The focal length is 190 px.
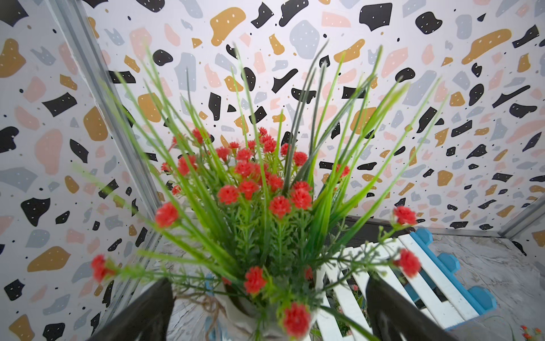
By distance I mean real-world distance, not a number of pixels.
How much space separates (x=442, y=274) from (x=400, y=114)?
33.6cm

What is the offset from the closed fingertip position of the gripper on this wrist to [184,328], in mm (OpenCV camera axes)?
(-179, 250, 307)

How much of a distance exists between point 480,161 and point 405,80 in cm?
32.5

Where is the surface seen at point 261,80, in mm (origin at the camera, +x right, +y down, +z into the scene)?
(-18, -196, 414)

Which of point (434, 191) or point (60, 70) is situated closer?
point (60, 70)

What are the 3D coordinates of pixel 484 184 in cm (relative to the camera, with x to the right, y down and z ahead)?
(61.8, 2.1, 54.7)

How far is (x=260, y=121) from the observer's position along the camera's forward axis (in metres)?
0.468

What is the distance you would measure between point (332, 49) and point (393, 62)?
0.128m

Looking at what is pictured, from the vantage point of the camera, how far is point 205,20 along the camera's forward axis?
35.5 centimetres

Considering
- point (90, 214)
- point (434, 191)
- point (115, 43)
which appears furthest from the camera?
point (434, 191)

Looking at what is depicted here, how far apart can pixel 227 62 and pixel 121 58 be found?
0.706 feet

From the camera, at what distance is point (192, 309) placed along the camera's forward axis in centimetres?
42.7

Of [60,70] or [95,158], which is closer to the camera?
[60,70]

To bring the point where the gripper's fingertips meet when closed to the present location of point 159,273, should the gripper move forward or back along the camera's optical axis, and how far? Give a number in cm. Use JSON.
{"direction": "forward", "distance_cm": 10.8}

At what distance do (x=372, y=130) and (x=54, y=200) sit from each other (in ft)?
2.191

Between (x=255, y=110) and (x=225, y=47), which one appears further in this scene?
(x=255, y=110)

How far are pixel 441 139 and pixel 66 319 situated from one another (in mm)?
892

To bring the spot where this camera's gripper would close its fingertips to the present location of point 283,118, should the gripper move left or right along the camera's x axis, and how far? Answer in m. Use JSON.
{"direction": "right", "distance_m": 0.035}

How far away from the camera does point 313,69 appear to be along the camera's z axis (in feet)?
1.312

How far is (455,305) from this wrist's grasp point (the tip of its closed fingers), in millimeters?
254

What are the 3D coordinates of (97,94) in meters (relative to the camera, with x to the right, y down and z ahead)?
(-0.359, -0.160, 0.398)

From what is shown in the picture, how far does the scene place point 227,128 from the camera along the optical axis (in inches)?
18.83

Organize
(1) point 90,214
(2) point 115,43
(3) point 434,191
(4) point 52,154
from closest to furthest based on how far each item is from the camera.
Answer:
(4) point 52,154 < (2) point 115,43 < (1) point 90,214 < (3) point 434,191

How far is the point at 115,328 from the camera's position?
0.199ft

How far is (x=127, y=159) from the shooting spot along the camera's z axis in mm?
489

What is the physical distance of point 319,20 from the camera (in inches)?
13.91

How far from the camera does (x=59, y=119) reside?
0.340m
